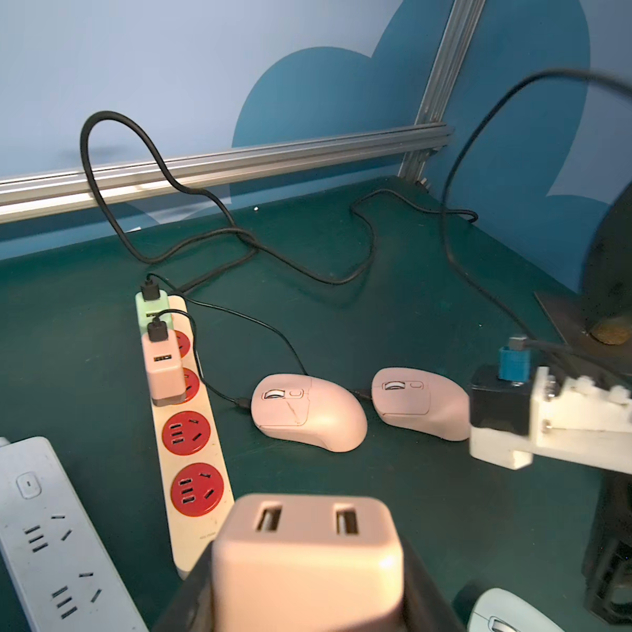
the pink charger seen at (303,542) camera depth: 7.3 centimetres
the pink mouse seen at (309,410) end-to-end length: 10.2 centimetres
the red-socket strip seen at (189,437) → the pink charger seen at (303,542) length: 21.4 centimetres
